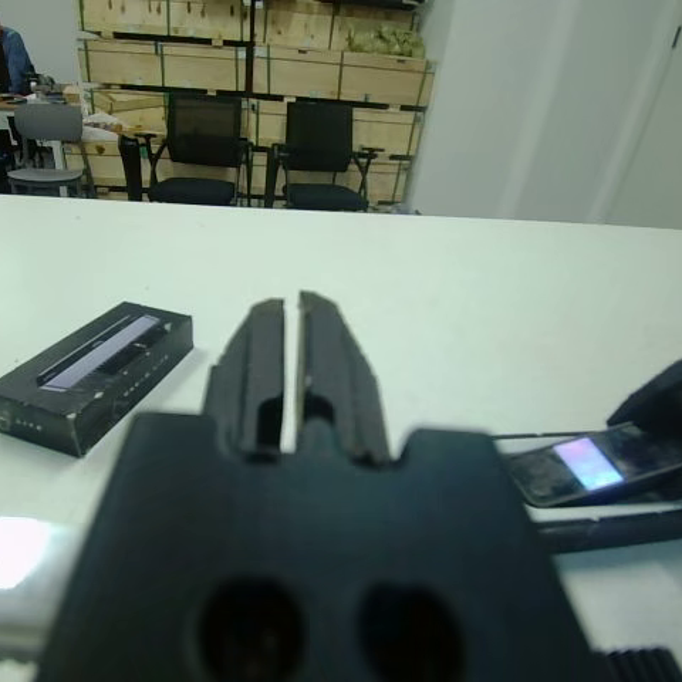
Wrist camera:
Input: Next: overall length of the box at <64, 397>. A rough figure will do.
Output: 12 centimetres.
